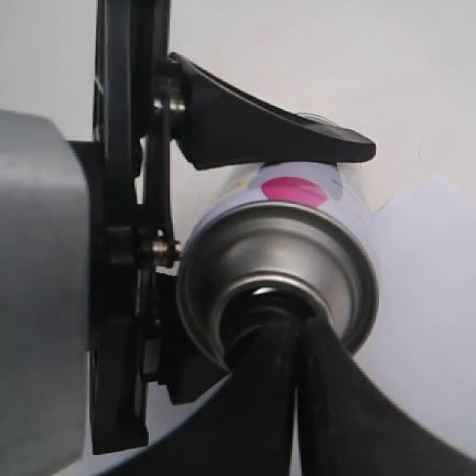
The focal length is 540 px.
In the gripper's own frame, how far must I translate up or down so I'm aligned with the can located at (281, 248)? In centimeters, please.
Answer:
up by 2.1 cm
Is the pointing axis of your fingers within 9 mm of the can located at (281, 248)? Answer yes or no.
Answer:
no
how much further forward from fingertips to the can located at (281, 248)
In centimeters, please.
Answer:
2.9 cm
